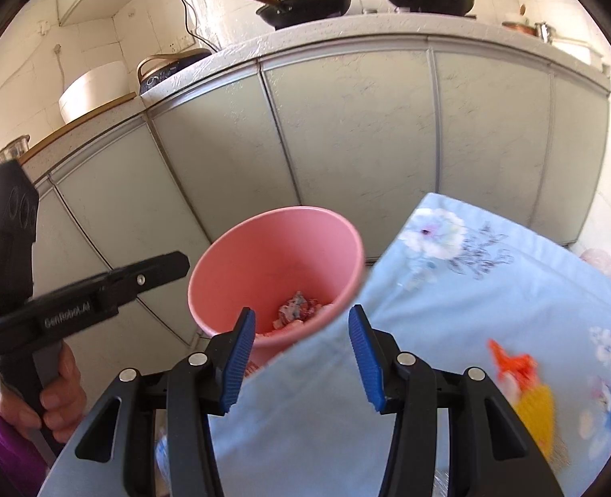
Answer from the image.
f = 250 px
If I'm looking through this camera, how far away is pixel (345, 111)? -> 0.510 m.
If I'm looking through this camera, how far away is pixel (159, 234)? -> 0.638 m.
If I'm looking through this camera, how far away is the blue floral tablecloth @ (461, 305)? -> 0.199 m.
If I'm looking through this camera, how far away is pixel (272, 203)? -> 0.726 m.
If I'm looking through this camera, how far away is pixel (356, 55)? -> 0.409 m.
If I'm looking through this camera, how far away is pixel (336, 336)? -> 0.208 m.
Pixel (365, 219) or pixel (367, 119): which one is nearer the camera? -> Pixel (367, 119).
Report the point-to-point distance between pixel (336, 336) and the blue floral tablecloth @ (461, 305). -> 0.126 m.
